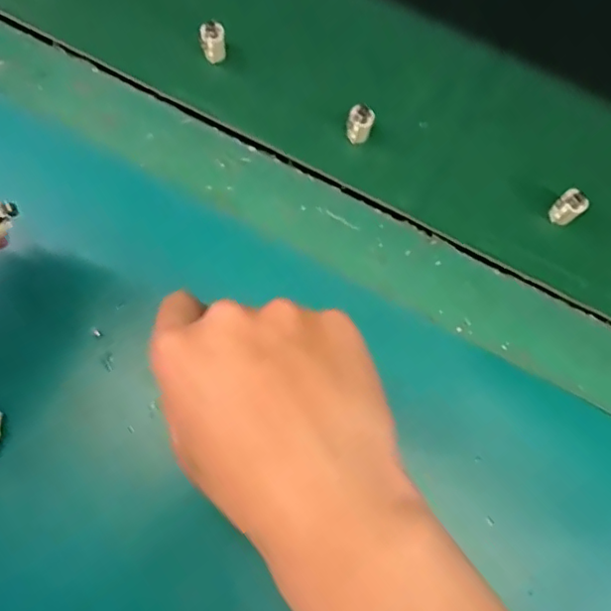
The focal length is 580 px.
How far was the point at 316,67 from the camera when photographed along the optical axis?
0.383 meters

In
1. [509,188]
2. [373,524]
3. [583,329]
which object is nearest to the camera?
[373,524]

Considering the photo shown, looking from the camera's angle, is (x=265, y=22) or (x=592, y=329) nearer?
(x=592, y=329)

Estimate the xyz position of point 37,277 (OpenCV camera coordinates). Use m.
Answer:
(-0.160, -0.017, 0.345)

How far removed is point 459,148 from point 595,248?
0.109 metres

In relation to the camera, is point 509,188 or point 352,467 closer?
point 352,467

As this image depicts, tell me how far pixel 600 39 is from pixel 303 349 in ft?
1.596

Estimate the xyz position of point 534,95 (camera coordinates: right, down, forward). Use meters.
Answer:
(0.146, -0.134, 0.373)

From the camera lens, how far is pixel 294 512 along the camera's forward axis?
188mm

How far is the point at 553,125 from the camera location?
14.64 inches

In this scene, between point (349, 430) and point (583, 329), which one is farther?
point (583, 329)

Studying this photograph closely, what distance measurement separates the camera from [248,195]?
35.5 centimetres

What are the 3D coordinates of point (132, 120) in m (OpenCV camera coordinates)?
(-0.108, -0.115, 0.361)

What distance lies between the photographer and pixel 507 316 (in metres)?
0.343

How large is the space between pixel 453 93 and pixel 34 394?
0.329 m

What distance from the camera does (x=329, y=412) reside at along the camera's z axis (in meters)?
0.204

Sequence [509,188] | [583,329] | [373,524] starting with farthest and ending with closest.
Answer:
[509,188], [583,329], [373,524]

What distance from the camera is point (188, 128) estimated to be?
14.28 inches

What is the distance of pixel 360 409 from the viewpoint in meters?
0.208

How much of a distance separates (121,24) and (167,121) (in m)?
0.130

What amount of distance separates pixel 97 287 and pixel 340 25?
0.228 metres

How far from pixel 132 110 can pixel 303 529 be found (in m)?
0.281

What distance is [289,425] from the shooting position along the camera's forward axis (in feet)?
0.654
